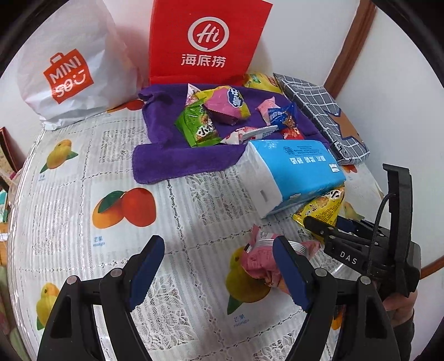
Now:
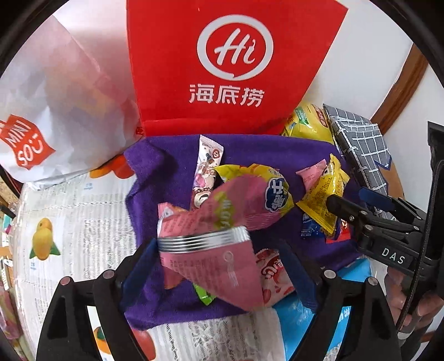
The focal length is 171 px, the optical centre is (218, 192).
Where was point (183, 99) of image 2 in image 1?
[177, 63]
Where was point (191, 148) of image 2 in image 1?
[182, 91]
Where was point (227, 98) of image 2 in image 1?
[203, 62]
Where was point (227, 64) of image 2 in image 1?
[204, 42]
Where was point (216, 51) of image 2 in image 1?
[197, 35]
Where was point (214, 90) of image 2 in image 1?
[196, 57]
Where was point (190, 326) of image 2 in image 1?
[188, 181]
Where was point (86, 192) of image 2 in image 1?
[106, 118]
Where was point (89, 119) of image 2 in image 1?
[120, 68]
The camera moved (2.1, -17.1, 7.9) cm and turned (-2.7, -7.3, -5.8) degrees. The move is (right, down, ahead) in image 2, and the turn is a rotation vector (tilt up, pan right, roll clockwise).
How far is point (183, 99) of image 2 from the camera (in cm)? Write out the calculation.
In image 1: (177, 63)
Lens distortion: too large to triangulate
Depth ≈ 18.4 cm
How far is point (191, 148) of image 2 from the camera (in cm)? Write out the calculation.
In image 1: (182, 91)
Lens distortion: too large to triangulate
Depth ≈ 21.6 cm
